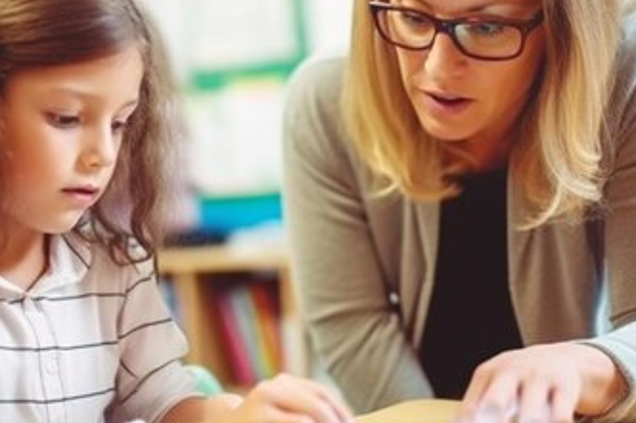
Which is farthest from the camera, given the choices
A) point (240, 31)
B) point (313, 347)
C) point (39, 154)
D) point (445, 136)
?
point (240, 31)

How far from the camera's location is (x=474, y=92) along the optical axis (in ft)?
2.13

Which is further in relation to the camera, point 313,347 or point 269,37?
point 269,37

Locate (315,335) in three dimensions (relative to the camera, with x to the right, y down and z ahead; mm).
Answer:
(-2, 113, 954)

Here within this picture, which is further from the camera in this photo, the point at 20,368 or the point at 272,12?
the point at 272,12

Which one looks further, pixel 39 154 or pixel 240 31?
pixel 240 31

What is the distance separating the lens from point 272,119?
140 centimetres

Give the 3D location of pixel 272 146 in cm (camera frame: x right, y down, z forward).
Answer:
(-6, -8, 135)

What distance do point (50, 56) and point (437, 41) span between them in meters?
0.24

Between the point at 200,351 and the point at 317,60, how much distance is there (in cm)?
33

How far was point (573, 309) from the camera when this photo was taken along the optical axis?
0.74 m

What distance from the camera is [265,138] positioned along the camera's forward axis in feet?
4.47

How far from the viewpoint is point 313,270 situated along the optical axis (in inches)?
36.9

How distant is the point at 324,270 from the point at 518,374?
371 mm

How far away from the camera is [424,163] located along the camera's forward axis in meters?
0.79

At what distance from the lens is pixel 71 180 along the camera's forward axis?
19.0 inches

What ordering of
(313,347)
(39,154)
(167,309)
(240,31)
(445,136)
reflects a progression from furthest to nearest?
1. (240,31)
2. (313,347)
3. (445,136)
4. (167,309)
5. (39,154)

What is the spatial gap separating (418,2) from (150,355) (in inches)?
10.3

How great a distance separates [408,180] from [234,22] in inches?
33.8

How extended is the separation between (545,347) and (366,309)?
31cm

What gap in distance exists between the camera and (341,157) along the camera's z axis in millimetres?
904

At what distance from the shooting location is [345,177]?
908 mm

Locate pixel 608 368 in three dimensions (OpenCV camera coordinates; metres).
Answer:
(0.18, 0.10, 0.67)
